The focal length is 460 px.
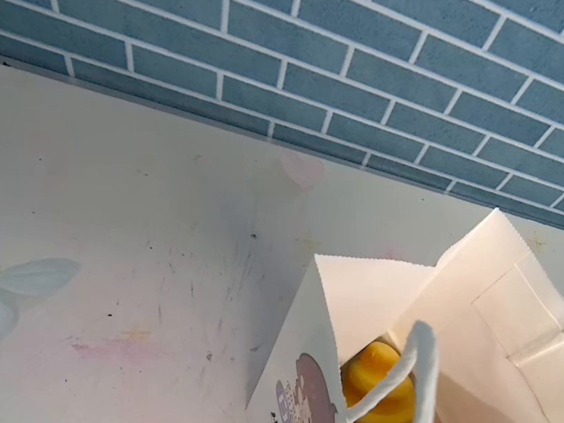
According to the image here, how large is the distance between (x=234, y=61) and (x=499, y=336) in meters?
0.41

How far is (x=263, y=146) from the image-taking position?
58.6cm

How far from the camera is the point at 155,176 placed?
1.781 ft

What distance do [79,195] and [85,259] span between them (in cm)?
6.9

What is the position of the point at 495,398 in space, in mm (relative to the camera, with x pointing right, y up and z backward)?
(119, -97, -229)

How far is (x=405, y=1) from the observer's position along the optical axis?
46.3 centimetres

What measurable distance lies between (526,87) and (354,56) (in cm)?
19.0

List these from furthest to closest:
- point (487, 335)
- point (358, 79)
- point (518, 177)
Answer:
point (518, 177)
point (358, 79)
point (487, 335)

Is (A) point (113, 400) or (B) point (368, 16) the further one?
(B) point (368, 16)

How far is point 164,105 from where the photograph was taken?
2.001 feet

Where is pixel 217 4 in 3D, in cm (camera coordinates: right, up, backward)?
(-5.3, 17.4, -50.7)

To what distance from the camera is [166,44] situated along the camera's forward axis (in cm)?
55.0

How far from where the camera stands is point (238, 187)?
1.802ft

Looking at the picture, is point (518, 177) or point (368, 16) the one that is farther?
point (518, 177)

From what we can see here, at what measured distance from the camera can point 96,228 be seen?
500mm

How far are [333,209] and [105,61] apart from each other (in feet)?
0.91

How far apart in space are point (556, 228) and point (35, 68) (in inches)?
26.27

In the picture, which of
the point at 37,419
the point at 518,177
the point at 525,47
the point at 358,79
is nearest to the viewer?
the point at 37,419

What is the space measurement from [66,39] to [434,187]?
0.43 metres

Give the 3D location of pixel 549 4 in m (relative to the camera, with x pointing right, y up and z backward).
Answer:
(0.250, 0.178, -0.433)

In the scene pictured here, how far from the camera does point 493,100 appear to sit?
20.45 inches

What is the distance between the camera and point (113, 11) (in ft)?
1.76

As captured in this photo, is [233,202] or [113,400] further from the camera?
[233,202]
